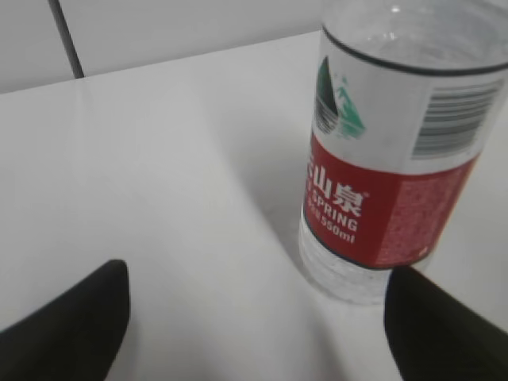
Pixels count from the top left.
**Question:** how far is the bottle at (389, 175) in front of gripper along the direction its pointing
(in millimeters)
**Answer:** Close to 16 mm.

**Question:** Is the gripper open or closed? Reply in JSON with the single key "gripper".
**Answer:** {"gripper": "open"}

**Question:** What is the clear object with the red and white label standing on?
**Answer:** It is standing on a plain white surface.

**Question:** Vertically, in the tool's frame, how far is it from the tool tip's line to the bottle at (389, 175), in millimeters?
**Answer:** You need 28 mm up.

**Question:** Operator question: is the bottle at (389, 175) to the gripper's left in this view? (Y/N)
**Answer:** N

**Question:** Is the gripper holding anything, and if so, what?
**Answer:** No, the gripper isn't holding anything.

